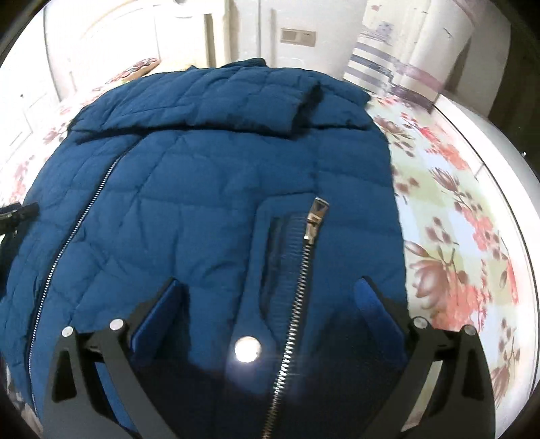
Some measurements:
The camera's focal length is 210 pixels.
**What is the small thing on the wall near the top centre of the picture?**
It looks like a pale wall plate, perhaps a socket or switch.

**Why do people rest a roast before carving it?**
So it keeps more of its juices.

**Find how much deeper the surface at (x=210, y=129) is than the surface at (x=292, y=320) in this image. Answer in metres. Just the number.**
0.090

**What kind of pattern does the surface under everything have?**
It has a floral pattern with pinkish-red flowers and brownish leaves on a pale background.

**Figure out whether the blue quilted jacket at (x=208, y=189) or the surface at (x=403, y=79) is nearer the camera.**
blue quilted jacket at (x=208, y=189)

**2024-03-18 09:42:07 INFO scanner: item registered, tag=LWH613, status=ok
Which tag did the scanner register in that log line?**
The scanner registered the tag LWH613.

**Let me know the depth of the surface at (x=167, y=196). Answer in metres. Just the number.**
0.141

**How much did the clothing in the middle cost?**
I can't tell its price from a photo.

**The surface at (x=403, y=79) is how far from the blue quilted jacket at (x=208, y=189) (metres)? Just the number.**
0.470

